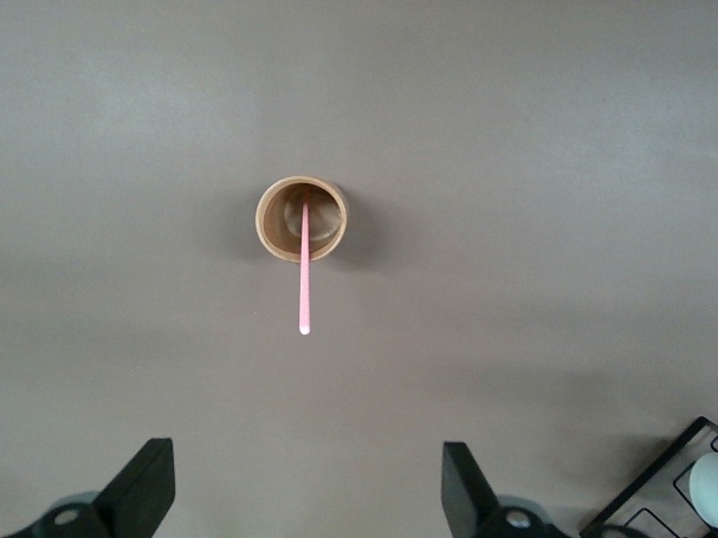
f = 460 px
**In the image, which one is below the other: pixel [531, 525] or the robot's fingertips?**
Pixel [531, 525].

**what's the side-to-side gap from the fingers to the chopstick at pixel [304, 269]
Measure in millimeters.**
21 mm to the left.

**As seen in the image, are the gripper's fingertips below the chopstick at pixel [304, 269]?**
Yes.

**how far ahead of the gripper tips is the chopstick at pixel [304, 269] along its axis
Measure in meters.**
0.26 m.

